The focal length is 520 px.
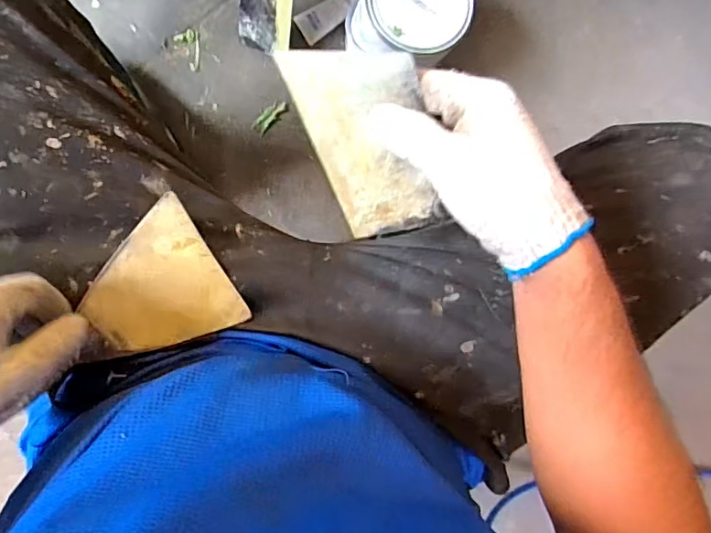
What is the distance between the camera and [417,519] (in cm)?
27.5

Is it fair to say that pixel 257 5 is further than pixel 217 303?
Yes

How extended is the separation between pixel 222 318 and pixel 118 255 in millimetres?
91

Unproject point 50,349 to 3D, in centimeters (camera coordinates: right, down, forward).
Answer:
(-18.6, 5.1, 29.6)

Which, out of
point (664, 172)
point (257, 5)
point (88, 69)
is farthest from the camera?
point (257, 5)

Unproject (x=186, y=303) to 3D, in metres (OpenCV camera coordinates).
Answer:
(-0.128, 0.027, 0.376)

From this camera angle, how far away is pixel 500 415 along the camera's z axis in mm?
427

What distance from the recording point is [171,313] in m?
0.372

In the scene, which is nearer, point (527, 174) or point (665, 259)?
point (527, 174)

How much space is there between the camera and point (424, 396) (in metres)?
0.412

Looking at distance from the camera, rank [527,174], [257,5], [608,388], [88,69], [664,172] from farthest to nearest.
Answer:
[257,5], [664,172], [88,69], [608,388], [527,174]

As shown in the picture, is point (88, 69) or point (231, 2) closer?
point (88, 69)

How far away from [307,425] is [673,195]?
1.041 feet

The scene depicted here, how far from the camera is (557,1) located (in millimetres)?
980

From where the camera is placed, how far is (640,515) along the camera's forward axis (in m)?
0.322

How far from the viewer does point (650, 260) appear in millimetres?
410

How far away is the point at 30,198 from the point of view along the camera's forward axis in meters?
0.327

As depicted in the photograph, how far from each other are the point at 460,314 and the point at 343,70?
0.212 m

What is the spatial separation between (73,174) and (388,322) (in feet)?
0.837

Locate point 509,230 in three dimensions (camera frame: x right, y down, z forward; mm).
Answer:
(80, -19, 288)

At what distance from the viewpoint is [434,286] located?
417 millimetres

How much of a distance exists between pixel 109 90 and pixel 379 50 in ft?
1.551
